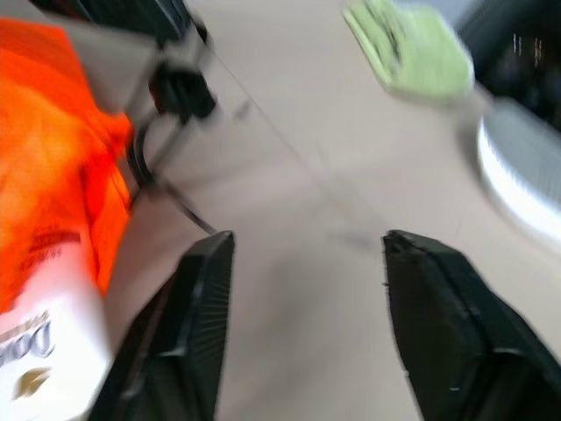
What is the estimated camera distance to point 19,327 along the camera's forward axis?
12.8cm

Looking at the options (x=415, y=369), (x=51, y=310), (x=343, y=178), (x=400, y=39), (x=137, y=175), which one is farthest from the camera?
(x=400, y=39)

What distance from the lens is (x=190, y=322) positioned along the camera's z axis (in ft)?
0.205

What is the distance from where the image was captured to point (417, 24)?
16.29 inches

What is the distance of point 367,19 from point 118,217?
0.390m

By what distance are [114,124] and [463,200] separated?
30.6 centimetres

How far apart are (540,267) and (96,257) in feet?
1.188

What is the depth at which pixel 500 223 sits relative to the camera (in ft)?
1.077

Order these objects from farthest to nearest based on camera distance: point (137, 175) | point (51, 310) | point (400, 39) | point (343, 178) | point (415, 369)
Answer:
point (400, 39) → point (343, 178) → point (137, 175) → point (51, 310) → point (415, 369)

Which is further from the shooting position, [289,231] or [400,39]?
[400,39]

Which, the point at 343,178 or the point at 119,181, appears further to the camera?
the point at 343,178

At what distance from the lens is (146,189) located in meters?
0.207

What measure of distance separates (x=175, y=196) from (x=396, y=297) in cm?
15.8

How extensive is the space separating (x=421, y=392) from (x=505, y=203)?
0.332 meters

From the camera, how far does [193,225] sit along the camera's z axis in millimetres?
206

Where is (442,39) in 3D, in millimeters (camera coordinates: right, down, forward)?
(202, -207, 413)

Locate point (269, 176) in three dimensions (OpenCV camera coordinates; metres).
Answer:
(-0.005, -0.024, 0.252)

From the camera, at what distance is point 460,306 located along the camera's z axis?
0.063 metres

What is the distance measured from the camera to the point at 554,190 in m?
0.315

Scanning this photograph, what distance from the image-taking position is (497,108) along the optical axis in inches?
13.82

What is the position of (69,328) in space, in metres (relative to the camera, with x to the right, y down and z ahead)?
(-0.082, 0.047, 0.136)

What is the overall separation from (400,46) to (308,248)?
0.280 metres

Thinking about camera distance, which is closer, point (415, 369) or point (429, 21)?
point (415, 369)
